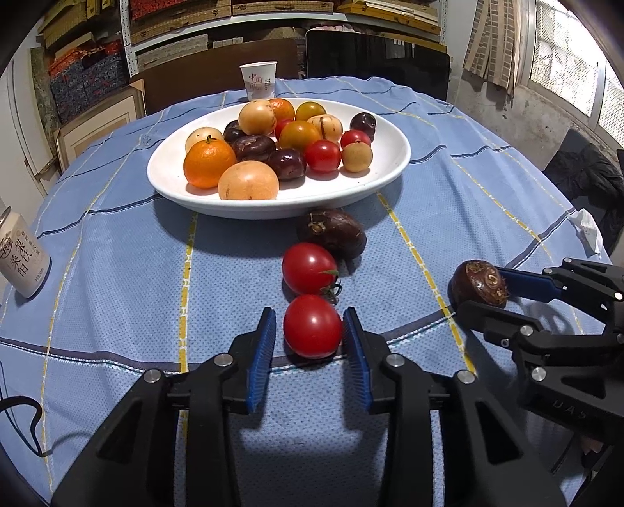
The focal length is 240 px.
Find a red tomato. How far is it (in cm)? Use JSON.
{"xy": [308, 267], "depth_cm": 12.1}
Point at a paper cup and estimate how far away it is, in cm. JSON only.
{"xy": [258, 80], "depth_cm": 35.4}
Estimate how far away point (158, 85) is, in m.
0.80
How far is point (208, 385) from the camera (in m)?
0.06
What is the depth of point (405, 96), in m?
0.41
